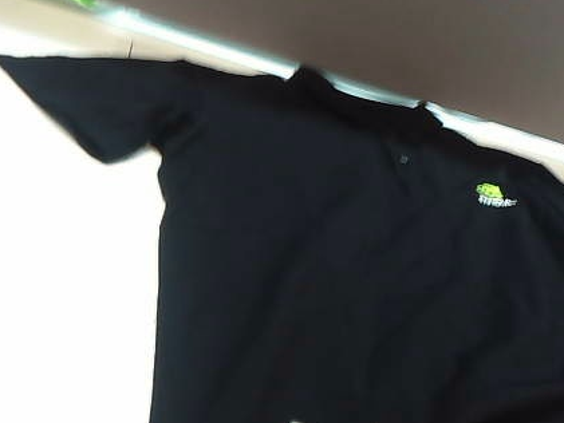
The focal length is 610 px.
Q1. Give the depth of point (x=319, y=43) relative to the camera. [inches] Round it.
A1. Depth: 29 in.

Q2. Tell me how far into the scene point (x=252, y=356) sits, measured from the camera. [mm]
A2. About 321 mm from the camera.

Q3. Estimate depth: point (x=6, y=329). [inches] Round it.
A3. Roughly 12 in from the viewpoint.

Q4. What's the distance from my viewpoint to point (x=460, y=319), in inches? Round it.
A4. I'd estimate 16 in.

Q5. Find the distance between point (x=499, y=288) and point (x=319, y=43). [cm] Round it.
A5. My estimate is 39 cm.

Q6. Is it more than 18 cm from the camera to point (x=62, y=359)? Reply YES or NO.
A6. YES

